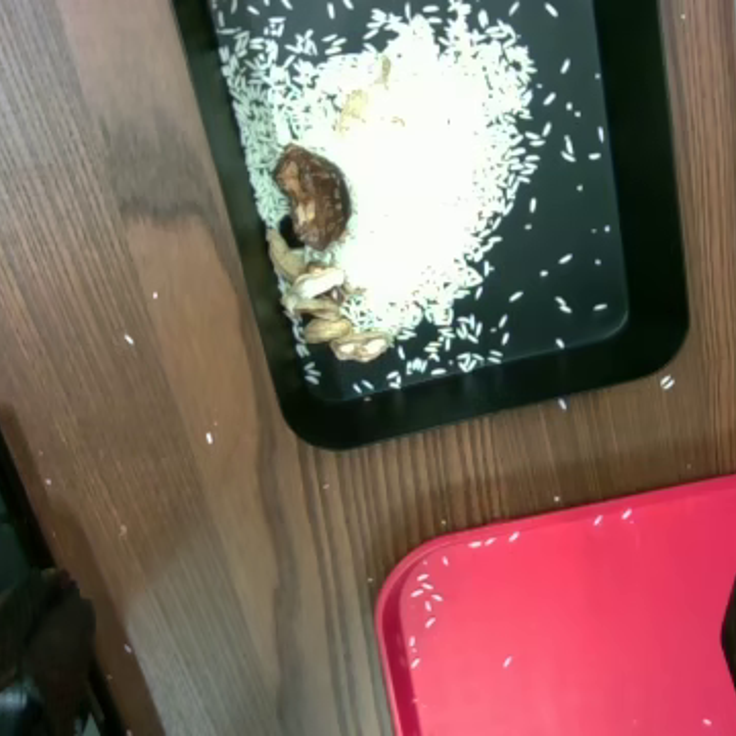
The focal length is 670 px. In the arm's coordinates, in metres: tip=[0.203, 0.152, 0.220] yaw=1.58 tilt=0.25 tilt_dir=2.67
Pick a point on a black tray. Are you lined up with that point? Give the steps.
Black tray: pixel (622, 344)
Spot straight below the gripper: (349, 327)
Offset right in the picture ≈ 0.138 m
Offset up in the picture ≈ -0.010 m
Picture right, in the arm's axes = (cos(yaw), sin(yaw)) = (cos(1.58), sin(1.58)) = (-0.009, 1.000)
Picture up, in the arm's axes = (-sin(yaw), cos(yaw)) = (-1.000, -0.009)
Move = offset right · picture right + offset up · picture up = 0.138 · (-0.009, 1.000) + (-0.010) · (-1.000, -0.009) = (0.009, 0.138) m
New position = tip + move = (0.203, 0.152) + (0.009, 0.138) = (0.212, 0.290) m
Length of the move = √(0.009² + 0.138²) = 0.138 m
Lined up (within 0.02 m)? 0.138 ≥ 0.02, so no
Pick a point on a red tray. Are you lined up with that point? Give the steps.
Red tray: pixel (550, 614)
Spot straight below the gripper: (349, 327)
Offset right in the picture ≈ 0.113 m
Offset up in the picture ≈ -0.169 m
Picture right, in the arm's axes = (cos(yaw), sin(yaw)) = (cos(1.58), sin(1.58)) = (-0.009, 1.000)
Picture up, in the arm's axes = (-sin(yaw), cos(yaw)) = (-1.000, -0.009)
Move = offset right · picture right + offset up · picture up = 0.113 · (-0.009, 1.000) + (-0.169) · (-1.000, -0.009) = (0.168, 0.115) m
New position = tip + move = (0.203, 0.152) + (0.168, 0.115) = (0.371, 0.267) m
Length of the move = √(0.168² + 0.115²) = 0.204 m
Lined up (within 0.02 m)? 0.204 ≥ 0.02, so no
